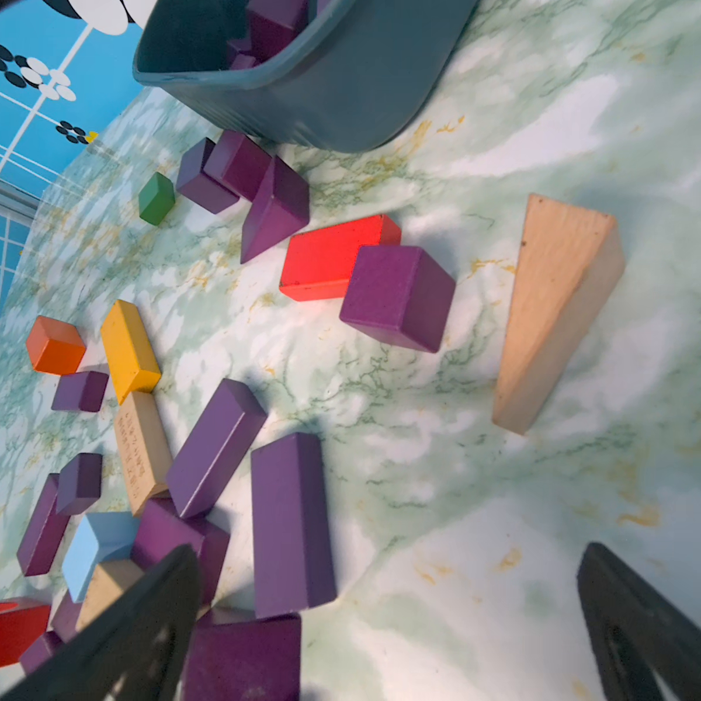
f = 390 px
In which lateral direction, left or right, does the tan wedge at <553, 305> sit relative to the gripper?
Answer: I'd say right.
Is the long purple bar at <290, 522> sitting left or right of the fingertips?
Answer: Left, I think.
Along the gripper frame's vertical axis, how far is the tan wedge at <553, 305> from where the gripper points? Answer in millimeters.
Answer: The gripper should go 50 millimeters up.
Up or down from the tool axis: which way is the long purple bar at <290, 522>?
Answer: It's down.
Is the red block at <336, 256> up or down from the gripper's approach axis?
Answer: It's up in the gripper's frame.
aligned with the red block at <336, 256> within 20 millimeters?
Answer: no
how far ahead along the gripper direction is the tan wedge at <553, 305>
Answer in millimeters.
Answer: 35 millimeters or so.
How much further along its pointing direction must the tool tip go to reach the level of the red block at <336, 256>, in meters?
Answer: The red block at <336, 256>: 0.112 meters.
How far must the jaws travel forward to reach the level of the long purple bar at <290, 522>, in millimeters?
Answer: 43 millimeters.
